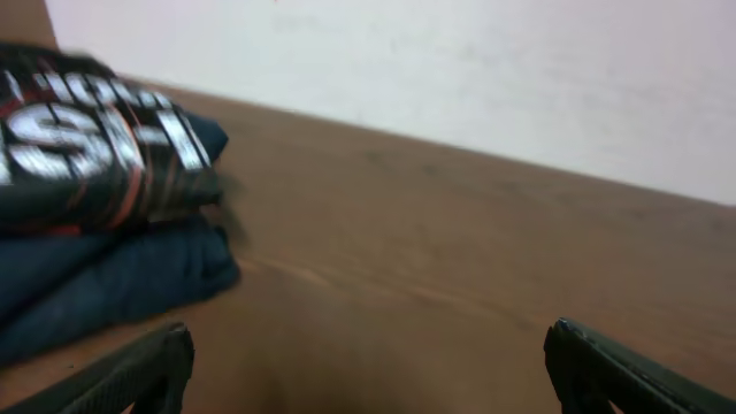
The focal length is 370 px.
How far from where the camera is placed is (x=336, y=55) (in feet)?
1.807

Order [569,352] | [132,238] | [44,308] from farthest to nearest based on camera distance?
1. [132,238]
2. [44,308]
3. [569,352]

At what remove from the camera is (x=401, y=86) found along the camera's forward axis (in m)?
0.564

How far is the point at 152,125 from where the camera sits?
0.799ft

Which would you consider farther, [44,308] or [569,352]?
[44,308]

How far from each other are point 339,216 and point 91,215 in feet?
0.758

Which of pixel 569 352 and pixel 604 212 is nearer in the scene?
pixel 569 352

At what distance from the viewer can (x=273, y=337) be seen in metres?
0.267

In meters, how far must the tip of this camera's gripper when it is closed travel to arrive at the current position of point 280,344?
0.191

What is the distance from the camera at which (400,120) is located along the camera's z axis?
59.1 cm

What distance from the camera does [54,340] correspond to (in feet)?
0.703

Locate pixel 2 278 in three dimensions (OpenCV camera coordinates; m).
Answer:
(-0.179, 0.035, 0.180)

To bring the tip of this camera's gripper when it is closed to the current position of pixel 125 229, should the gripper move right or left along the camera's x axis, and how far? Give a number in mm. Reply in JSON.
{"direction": "left", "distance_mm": 150}

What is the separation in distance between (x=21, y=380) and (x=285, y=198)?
250 mm

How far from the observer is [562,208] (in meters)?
0.507

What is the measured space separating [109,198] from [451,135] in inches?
19.17

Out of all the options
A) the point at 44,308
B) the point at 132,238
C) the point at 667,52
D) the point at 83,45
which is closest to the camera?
the point at 44,308

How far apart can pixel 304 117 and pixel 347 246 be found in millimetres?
307

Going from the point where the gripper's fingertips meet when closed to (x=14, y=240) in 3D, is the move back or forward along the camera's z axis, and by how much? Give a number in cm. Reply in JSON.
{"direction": "forward", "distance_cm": 9.1}

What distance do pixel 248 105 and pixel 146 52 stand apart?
17.4 centimetres

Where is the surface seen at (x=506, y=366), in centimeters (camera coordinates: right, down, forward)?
(10.4, 12.1, 28.4)

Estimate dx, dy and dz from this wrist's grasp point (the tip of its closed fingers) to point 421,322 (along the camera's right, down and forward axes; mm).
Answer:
(42, 59, 208)

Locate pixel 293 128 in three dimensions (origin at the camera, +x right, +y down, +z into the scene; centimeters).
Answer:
(-11.5, -11.9, 55.7)

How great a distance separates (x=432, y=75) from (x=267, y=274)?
15.26 inches

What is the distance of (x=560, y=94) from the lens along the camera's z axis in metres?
0.544

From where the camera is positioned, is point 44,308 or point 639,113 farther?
point 639,113

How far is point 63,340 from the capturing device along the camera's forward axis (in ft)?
0.722
